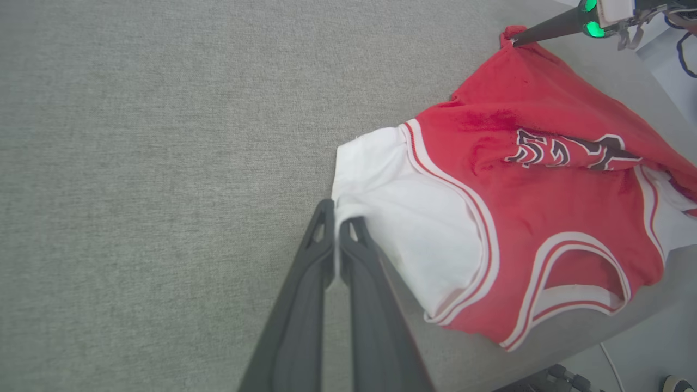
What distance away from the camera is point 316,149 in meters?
0.193

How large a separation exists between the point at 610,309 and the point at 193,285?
34.5cm

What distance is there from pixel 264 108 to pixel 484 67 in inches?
8.77

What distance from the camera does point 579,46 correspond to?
370 mm

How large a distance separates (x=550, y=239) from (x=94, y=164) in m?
0.329

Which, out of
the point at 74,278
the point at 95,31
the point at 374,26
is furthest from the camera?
the point at 374,26

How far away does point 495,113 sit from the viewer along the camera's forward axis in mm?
222

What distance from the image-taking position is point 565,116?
0.230 metres

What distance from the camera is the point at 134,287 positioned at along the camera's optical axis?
5.50 inches

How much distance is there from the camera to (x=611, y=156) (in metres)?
0.244

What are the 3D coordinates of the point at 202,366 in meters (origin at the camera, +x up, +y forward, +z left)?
(-0.098, 0.140, 0.079)

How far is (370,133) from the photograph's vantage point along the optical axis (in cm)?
20.2

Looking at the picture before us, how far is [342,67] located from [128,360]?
9.45 inches

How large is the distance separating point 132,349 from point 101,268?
4.6 centimetres

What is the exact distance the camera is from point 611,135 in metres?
0.236

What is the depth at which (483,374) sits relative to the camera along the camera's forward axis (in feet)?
0.640

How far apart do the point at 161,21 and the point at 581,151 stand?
368 millimetres

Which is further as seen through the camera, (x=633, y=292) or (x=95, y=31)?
(x=633, y=292)

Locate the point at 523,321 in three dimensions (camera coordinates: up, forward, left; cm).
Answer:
(-9.9, 19.0, -12.7)

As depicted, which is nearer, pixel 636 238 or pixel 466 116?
pixel 466 116

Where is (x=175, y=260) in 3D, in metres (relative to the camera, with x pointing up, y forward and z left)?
(-0.043, 0.149, 0.098)

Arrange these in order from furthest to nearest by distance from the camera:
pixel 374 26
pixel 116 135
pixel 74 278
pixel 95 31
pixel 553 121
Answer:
pixel 374 26 > pixel 553 121 > pixel 95 31 > pixel 116 135 > pixel 74 278

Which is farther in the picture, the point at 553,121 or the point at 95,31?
the point at 553,121
